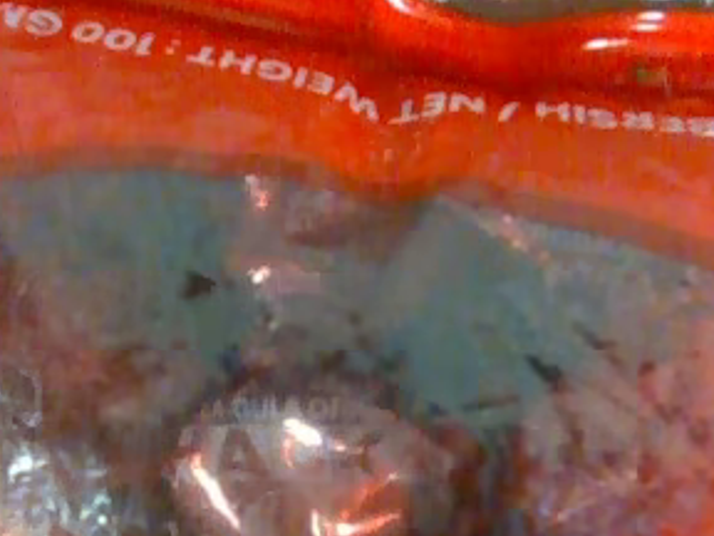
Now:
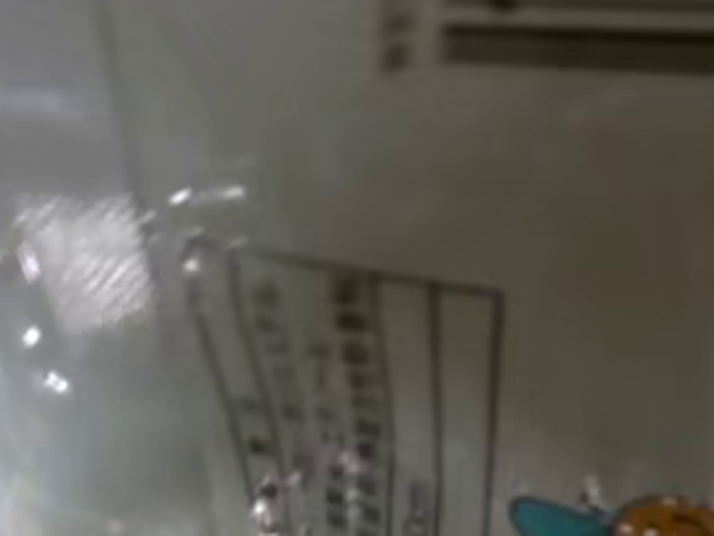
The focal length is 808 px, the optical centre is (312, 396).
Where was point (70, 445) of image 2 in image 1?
out of view
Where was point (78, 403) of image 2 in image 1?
out of view
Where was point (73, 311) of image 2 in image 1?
out of view
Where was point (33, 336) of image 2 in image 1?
out of view
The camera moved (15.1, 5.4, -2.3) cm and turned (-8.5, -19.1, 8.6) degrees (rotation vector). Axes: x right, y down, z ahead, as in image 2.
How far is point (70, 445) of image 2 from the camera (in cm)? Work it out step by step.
Same point in image 1: out of view, so can't triangulate
Estimated depth ~ 11.8 cm
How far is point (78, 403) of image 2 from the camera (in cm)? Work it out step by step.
Same point in image 1: out of view, so can't triangulate
Estimated depth ~ 11.4 cm
